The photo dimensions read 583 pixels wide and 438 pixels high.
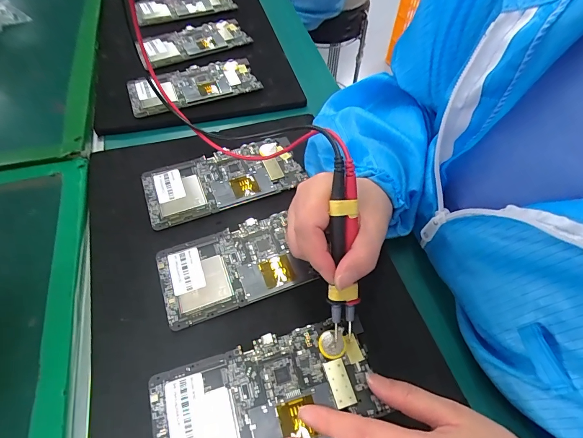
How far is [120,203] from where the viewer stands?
32.8cm

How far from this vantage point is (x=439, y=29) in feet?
0.914

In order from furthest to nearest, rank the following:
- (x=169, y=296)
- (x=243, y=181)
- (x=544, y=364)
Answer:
(x=243, y=181)
(x=169, y=296)
(x=544, y=364)

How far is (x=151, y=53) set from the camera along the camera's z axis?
48.1 cm

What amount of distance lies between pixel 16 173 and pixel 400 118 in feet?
1.270

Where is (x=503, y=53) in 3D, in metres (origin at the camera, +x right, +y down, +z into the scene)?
(0.114, -0.089, 0.181)

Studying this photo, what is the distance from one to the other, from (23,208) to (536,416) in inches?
17.39

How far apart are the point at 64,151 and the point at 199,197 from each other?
162 millimetres

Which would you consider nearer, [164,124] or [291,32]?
[164,124]

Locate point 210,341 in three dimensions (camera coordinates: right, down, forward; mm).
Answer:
(-61, 92, 254)

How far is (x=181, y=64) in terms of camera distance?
458mm

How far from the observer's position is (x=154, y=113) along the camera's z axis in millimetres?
399

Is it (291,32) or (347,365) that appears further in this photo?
(291,32)

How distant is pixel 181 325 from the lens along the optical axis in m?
0.260

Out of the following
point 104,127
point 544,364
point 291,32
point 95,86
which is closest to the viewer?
point 544,364

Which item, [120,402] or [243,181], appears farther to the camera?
[243,181]

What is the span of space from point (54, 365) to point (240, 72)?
37.5 centimetres

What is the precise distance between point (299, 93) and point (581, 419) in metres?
0.404

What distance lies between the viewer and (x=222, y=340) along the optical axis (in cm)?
25.4

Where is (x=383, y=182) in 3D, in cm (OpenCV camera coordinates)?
(7.5, -2.9, 27.2)

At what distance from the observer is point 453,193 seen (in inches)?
9.79

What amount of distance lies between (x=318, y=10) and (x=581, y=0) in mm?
925

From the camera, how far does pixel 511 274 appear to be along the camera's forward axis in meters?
0.222
